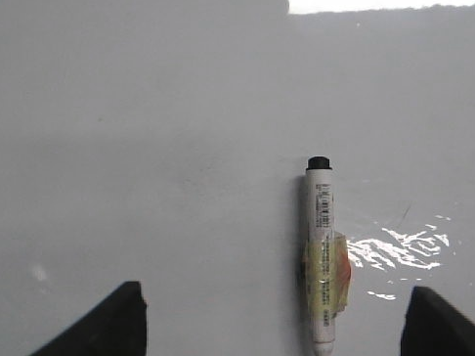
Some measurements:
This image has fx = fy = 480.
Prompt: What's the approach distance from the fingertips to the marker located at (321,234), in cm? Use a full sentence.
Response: The forward distance from the fingertips along the gripper's axis to the marker located at (321,234) is 14.5 cm.

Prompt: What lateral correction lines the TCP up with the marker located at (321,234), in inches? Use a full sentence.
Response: Lining my fingers up with the marker located at (321,234) takes a sideways move of 1.1 in right.

